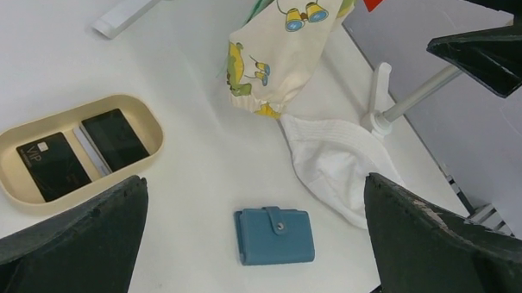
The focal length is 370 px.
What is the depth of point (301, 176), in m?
0.589
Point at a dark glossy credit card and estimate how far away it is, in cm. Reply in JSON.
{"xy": [53, 165], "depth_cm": 43.7}
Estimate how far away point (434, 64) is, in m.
0.806
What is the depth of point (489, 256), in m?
0.070
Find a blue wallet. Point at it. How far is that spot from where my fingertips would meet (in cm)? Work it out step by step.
Where the fingertips would meet: pixel (254, 183), depth: about 14.9 cm
Blue wallet: pixel (273, 229), depth: about 50.4 cm
Forward = object depth - fingertip depth = 50.4 - 14.9 = 35.5 cm
Right of the fingertips: about 2.0 cm
Down from the fingertips: about 10.7 cm
Total distance = sqrt(forward^2 + right^2 + down^2) = sqrt(35.5^2 + 2.0^2 + 10.7^2) = 37.1 cm
